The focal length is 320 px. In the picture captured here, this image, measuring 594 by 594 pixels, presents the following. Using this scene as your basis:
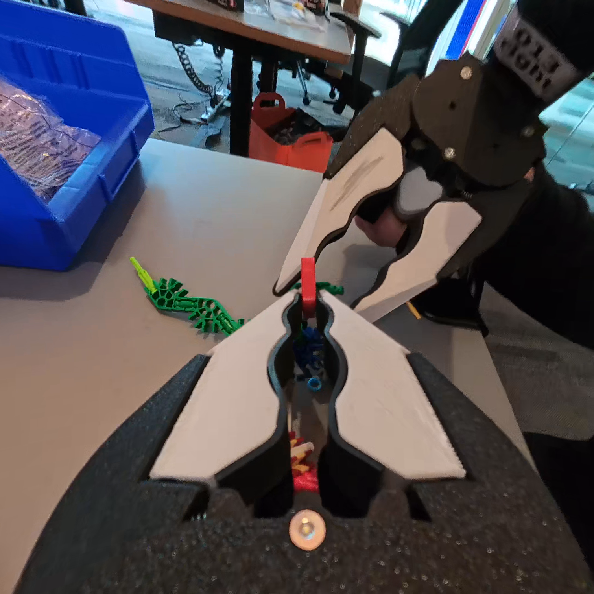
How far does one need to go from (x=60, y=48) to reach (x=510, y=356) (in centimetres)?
149.1

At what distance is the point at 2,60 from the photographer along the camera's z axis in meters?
0.317

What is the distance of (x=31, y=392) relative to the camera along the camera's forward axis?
0.182 m

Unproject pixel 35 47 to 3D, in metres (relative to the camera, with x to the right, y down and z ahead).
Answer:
(-0.225, -0.213, 0.310)

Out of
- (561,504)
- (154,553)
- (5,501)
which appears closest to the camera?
(154,553)

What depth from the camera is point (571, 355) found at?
1.292 meters

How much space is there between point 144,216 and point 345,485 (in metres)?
0.298

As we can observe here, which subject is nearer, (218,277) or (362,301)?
(362,301)

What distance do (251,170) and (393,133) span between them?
0.250 m

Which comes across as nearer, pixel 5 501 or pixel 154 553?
pixel 154 553

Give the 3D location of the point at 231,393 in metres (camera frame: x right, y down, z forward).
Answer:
(-0.017, 0.025, 0.080)

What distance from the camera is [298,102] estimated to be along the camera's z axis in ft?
8.669

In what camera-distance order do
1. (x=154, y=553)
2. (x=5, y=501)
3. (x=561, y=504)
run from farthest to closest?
(x=561, y=504) → (x=5, y=501) → (x=154, y=553)

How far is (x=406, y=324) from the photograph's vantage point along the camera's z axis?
0.868 ft

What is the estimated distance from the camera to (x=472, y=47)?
3393 mm

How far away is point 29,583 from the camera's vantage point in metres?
0.047

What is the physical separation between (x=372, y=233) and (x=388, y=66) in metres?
1.815

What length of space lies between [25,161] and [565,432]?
150.2cm

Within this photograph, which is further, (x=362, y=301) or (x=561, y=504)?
(x=561, y=504)

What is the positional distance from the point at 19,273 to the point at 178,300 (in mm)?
114

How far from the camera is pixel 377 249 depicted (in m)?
0.332

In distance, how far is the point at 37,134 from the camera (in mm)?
279

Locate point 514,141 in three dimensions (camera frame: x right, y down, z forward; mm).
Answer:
(112, -78, 166)
